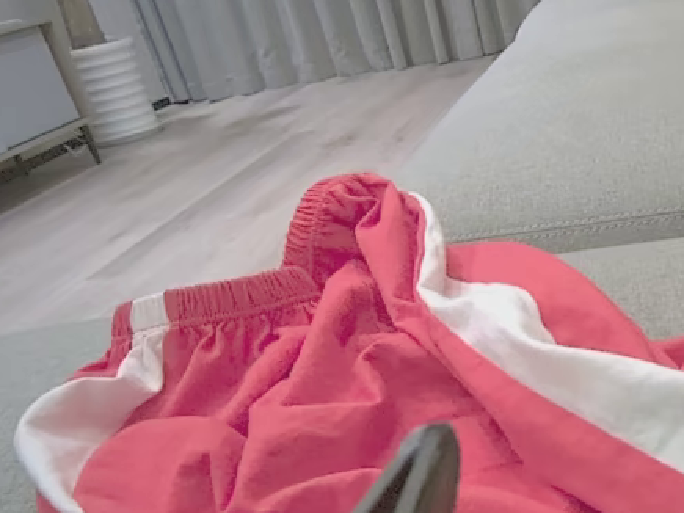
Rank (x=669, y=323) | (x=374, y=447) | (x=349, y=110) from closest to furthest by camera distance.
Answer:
1. (x=374, y=447)
2. (x=669, y=323)
3. (x=349, y=110)

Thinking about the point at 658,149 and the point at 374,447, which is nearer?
the point at 374,447

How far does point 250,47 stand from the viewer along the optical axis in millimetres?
4000

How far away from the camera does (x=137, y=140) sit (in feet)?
11.503

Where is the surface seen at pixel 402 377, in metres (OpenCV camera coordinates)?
(0.020, 0.043, 0.283)

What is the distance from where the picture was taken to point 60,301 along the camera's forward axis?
1.856 meters

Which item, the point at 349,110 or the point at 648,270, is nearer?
the point at 648,270

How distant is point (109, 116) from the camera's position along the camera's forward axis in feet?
11.276

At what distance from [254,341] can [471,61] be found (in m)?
3.377

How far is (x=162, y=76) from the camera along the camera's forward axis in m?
4.157

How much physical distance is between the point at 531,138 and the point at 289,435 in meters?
0.526

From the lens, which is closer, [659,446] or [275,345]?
[659,446]

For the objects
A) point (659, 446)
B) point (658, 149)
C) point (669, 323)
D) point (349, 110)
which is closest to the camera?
point (659, 446)

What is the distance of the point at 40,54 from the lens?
9.972 feet

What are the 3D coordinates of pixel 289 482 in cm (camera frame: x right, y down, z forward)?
(-1.6, 6.9, 24.6)

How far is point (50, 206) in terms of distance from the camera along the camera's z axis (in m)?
2.755

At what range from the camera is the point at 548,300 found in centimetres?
26.9

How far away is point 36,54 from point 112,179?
472 millimetres

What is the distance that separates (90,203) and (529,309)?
8.360 ft

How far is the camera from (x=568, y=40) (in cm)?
115.4

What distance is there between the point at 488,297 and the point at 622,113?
507 mm

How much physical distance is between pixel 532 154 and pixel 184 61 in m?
3.617

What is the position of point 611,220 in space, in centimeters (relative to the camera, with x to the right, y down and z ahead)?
(20.2, -3.3, 58.4)
